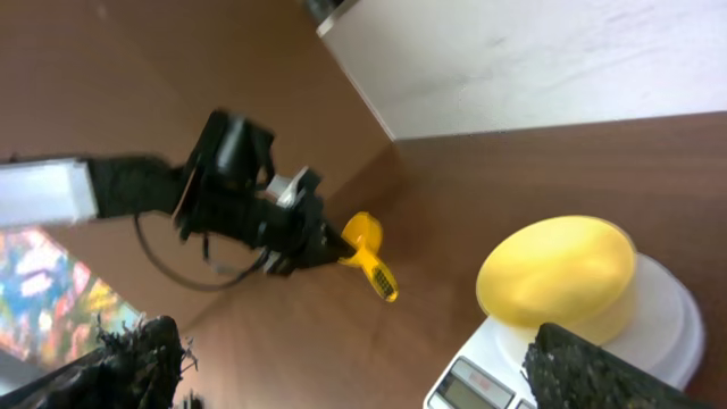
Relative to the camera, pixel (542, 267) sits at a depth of 34.5 centimetres.
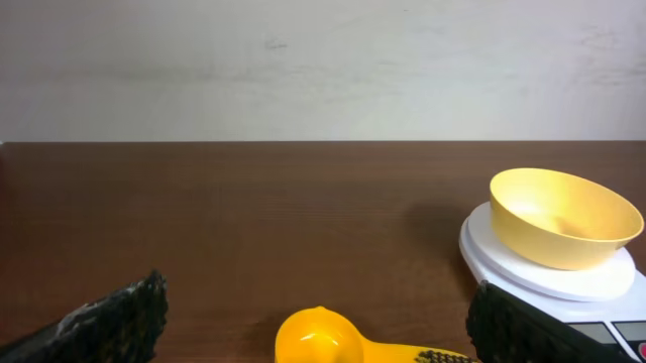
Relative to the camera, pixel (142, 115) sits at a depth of 58.4 centimetres.
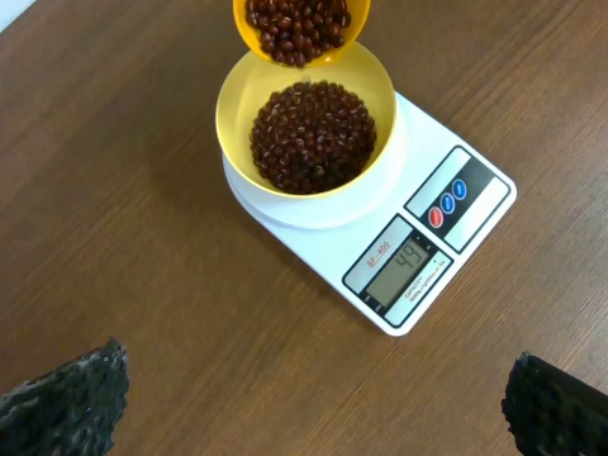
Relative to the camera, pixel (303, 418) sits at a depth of 30.6 centimetres.
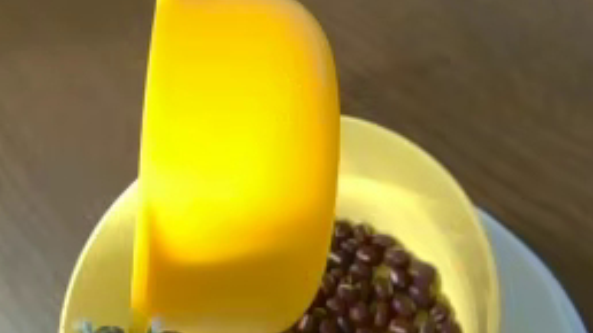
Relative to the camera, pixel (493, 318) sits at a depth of 18.4 centimetres.
